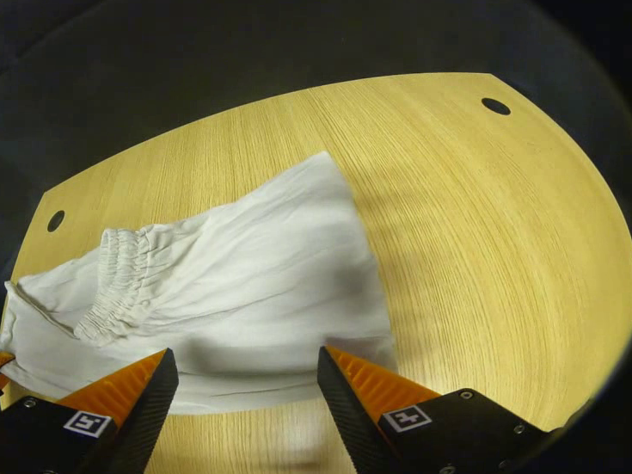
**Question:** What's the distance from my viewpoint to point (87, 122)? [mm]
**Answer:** approximately 335 millimeters

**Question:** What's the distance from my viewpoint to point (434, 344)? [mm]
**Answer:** approximately 206 millimeters

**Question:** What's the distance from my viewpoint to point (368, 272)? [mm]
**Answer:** approximately 212 millimeters

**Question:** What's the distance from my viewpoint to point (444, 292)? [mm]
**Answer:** approximately 230 millimeters

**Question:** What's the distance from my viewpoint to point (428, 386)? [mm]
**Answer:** approximately 187 millimeters

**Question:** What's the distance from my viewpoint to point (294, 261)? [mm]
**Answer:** approximately 210 millimeters

